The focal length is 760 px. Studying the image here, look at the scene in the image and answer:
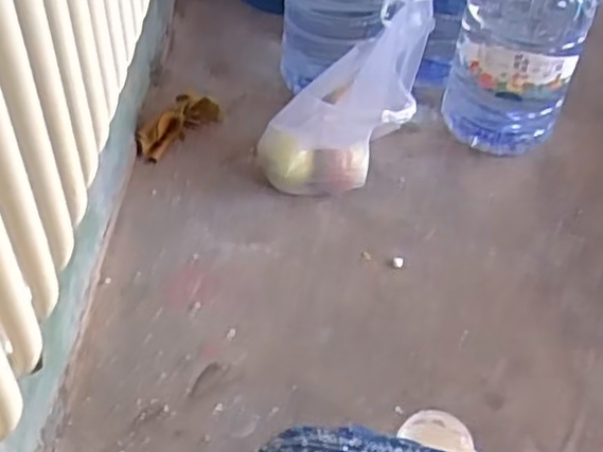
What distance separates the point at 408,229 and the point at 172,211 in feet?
1.24

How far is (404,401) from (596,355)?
0.922 ft

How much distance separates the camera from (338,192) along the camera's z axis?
4.070 feet

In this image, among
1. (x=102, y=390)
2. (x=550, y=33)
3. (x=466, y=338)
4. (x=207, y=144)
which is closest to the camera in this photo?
(x=102, y=390)

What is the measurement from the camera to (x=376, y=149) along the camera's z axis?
4.423 ft

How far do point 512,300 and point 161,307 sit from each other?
1.668 feet

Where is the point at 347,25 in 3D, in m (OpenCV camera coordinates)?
(0.080, -0.351, 1.322)

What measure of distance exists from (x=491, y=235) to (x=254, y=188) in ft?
1.28

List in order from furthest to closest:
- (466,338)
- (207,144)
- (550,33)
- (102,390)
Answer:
(207,144)
(550,33)
(466,338)
(102,390)

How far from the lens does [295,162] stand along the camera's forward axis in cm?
118.1

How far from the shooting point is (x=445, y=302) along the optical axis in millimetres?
1114

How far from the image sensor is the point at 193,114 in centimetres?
134.9

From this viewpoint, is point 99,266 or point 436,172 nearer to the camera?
point 99,266

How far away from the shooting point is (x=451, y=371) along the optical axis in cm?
102.5

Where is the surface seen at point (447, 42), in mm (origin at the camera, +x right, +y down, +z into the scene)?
(279, -350, 1437)

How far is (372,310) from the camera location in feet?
3.58

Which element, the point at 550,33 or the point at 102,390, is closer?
the point at 102,390

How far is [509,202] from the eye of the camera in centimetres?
125.9

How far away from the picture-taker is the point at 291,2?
137.8 centimetres

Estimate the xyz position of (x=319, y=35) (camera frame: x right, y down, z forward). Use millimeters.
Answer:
(32, -339, 1341)

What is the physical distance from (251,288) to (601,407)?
1.636 feet

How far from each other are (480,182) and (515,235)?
0.13 meters

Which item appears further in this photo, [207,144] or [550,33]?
[207,144]
